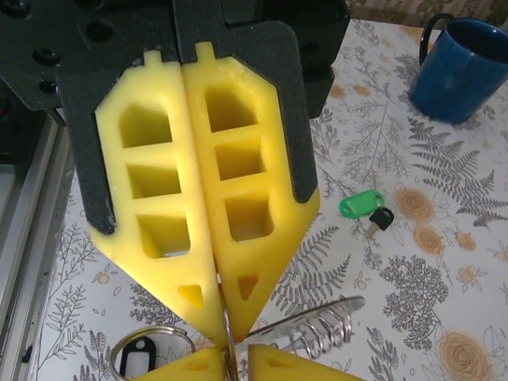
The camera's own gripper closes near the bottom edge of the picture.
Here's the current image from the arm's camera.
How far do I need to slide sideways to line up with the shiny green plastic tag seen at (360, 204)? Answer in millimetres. The lateral move that lines the hand up with the shiny green plastic tag seen at (360, 204) is 119 millimetres right.
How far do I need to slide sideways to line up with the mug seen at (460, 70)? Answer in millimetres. The lateral move that lines the hand up with the mug seen at (460, 70) is 244 millimetres right.
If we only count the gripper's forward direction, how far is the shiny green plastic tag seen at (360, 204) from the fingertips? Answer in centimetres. The forward offset of the shiny green plastic tag seen at (360, 204) from the gripper's fingertips along the approach axis is 24.6 centimetres.
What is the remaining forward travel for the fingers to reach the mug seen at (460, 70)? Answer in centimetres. The along-axis distance from the fingertips to the mug seen at (460, 70) works out to 34.7 centimetres.
